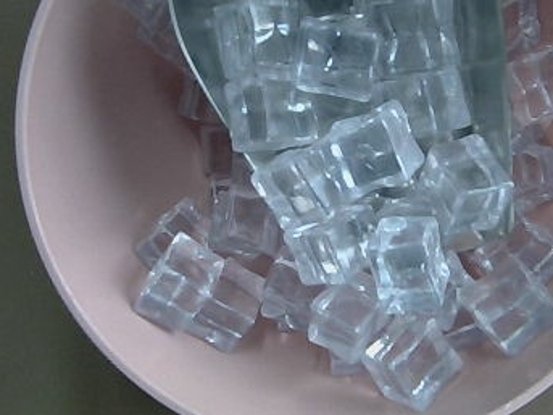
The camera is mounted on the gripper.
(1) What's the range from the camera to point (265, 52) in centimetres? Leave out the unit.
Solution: 23.6
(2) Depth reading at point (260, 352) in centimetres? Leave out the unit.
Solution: 28.2
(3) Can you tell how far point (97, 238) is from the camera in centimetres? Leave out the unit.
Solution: 26.4
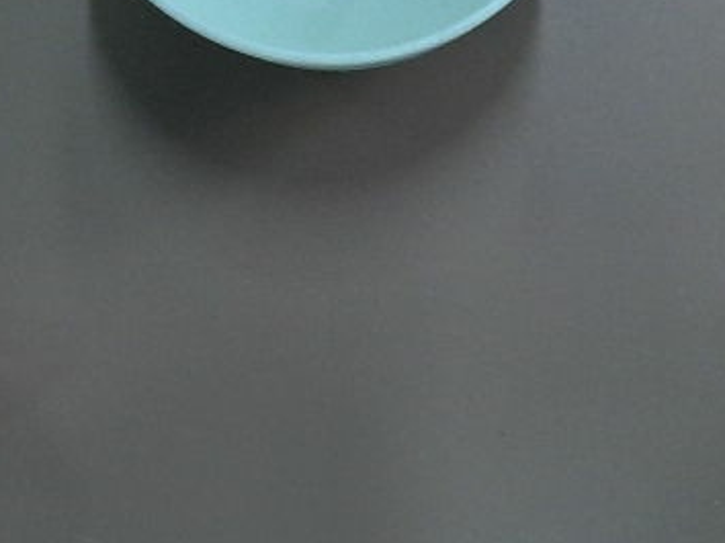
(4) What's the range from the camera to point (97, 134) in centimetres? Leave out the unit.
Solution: 28.7
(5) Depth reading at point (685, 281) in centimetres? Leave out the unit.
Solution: 28.0
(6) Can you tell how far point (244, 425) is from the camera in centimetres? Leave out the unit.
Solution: 28.3
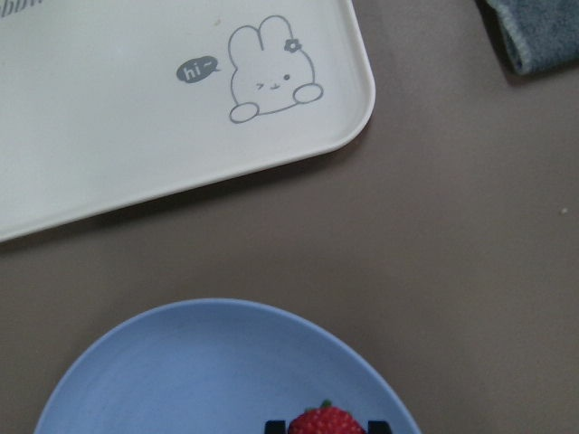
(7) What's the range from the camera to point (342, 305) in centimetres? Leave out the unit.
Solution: 23.6
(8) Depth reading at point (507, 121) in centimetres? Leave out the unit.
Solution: 23.3
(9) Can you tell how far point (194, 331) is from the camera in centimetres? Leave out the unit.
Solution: 23.2
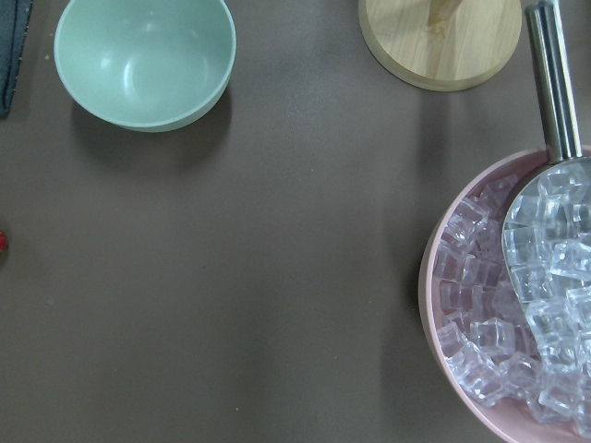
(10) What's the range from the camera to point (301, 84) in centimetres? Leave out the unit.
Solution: 38.1
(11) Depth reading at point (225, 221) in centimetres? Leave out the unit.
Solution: 36.0
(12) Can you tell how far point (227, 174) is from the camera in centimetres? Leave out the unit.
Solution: 36.6
